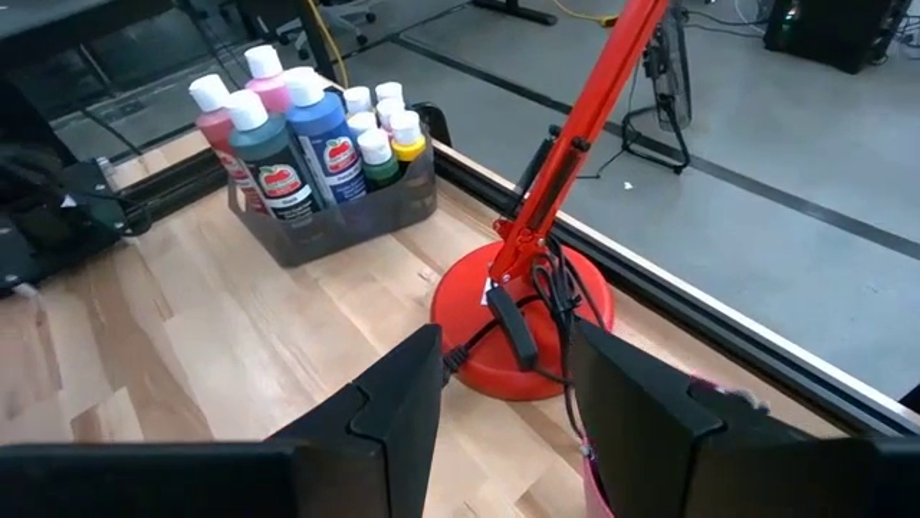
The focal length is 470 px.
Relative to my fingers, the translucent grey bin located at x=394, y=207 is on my left.
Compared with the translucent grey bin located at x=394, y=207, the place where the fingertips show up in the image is lower.
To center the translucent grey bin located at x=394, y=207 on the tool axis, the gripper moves 0.086 m left and 0.061 m down.
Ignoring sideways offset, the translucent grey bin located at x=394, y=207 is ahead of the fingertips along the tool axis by 0.358 m.
